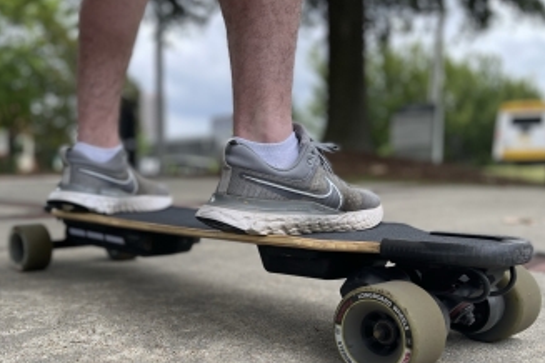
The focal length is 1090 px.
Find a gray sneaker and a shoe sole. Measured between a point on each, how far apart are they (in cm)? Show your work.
Gray sneaker: at (287, 195), depth ≈ 163.7 cm
Shoe sole: at (287, 222), depth ≈ 161.2 cm
Gap across the image ≈ 4.1 cm
Depth gap = 163.7 - 161.2 = 2.5 cm
Distance = √(gap across the image² + depth gap²) = √(4.1² + 2.5²) = 4.8 cm
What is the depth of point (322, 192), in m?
1.652
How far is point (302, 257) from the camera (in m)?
1.617
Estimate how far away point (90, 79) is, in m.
2.115
